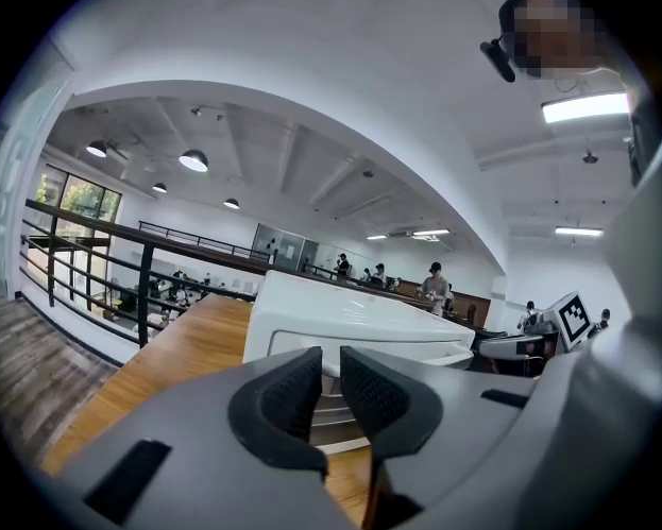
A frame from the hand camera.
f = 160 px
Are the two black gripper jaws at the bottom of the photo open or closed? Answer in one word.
Open

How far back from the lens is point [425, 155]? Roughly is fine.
1.5 m

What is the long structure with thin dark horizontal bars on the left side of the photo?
A railing

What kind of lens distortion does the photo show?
Wide-angle fisheye distortion

